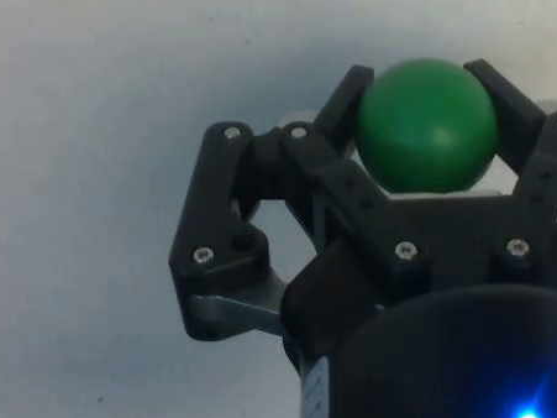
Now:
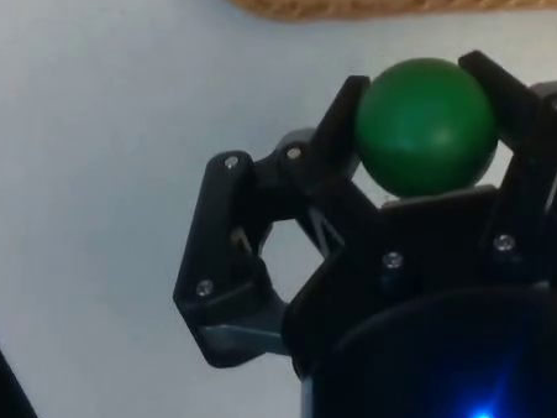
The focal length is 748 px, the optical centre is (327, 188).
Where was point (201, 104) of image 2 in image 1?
out of view
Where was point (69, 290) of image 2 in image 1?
out of view
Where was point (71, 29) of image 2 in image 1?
out of view
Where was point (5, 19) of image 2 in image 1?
out of view
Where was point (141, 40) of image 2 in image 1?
out of view
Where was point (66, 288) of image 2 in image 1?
out of view
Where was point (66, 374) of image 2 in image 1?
out of view
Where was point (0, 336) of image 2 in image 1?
out of view
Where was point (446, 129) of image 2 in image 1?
moved
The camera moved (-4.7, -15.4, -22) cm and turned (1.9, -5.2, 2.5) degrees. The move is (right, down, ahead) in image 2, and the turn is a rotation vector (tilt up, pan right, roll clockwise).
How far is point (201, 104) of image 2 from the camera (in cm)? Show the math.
In image 1: out of view, so can't triangulate
Depth by eye ~ 43.0 cm
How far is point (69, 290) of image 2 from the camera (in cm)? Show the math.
In image 1: out of view, so can't triangulate
Depth by eye ~ 51.9 cm
